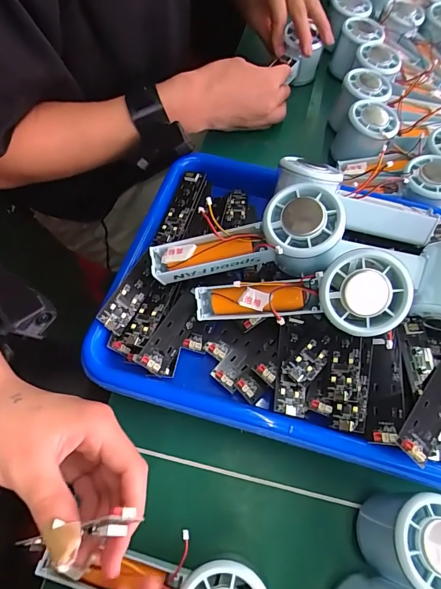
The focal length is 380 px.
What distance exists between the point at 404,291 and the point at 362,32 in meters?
0.445

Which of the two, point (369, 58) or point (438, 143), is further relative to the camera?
point (369, 58)

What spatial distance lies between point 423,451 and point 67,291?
2.118ft

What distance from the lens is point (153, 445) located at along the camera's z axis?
0.312 m

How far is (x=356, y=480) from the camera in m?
0.303

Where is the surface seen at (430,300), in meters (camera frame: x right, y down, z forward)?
(0.158, 0.005, 0.285)

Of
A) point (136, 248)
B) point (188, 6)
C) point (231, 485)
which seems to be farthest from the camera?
point (188, 6)

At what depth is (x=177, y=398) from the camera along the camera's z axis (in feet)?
0.894

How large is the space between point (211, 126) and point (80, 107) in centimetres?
14.5

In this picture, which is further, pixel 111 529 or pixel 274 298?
pixel 274 298

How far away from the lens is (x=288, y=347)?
307mm

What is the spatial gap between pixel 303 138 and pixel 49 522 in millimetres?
520

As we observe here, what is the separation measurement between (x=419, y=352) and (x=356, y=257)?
99 millimetres

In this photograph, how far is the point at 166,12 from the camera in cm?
67.2

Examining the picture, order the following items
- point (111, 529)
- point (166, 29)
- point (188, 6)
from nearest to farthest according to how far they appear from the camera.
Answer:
1. point (111, 529)
2. point (188, 6)
3. point (166, 29)

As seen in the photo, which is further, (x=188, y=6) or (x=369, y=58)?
(x=188, y=6)

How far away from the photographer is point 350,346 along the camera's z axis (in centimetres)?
29.7

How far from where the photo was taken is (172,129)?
399 mm

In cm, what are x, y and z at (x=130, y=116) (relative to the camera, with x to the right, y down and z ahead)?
(-9.5, -18.7, 40.0)

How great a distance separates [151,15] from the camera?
0.684 m

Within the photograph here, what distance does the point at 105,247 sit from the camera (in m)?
0.632

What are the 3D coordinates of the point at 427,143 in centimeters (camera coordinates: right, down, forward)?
(23.2, -16.8, 42.3)

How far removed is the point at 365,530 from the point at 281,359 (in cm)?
13.5
